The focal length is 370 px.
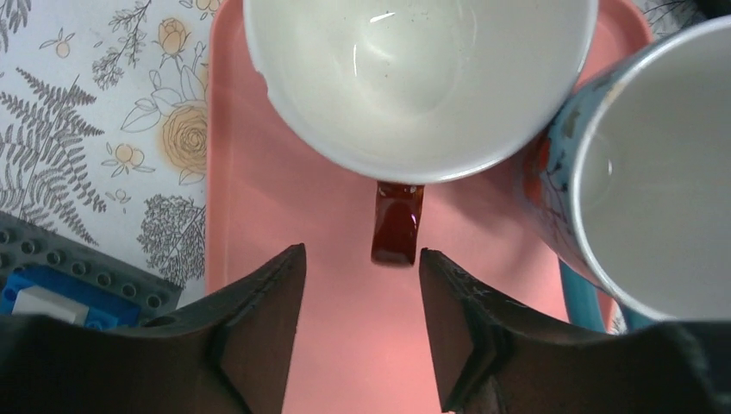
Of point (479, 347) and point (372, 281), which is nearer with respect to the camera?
point (479, 347)

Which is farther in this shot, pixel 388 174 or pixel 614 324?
pixel 614 324

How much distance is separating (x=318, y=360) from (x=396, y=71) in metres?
0.17

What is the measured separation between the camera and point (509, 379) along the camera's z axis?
59 millimetres

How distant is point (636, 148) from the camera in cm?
16.3

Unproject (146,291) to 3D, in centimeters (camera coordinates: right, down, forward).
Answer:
(-12.8, 4.7, 21.4)

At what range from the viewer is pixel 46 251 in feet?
0.70

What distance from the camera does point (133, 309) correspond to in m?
0.21

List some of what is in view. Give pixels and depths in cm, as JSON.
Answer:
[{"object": "dark red handle", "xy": [397, 226], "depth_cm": 14.0}, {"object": "pink tray", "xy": [293, 216], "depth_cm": 20.9}, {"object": "light blue cup", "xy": [655, 172], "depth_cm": 15.6}, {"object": "wide white cup", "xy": [414, 78], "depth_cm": 17.3}]

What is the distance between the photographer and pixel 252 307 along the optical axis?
3.29 inches

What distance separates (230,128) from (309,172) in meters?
0.05

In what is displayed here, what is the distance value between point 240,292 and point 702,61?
5.78 inches

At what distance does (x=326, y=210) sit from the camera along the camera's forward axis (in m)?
0.21

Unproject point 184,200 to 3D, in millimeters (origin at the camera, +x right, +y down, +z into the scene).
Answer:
(-107, -6, 215)

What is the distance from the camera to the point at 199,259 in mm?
219

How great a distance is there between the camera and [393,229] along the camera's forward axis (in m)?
0.14

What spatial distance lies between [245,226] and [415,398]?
0.14m

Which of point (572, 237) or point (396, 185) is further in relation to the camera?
point (396, 185)
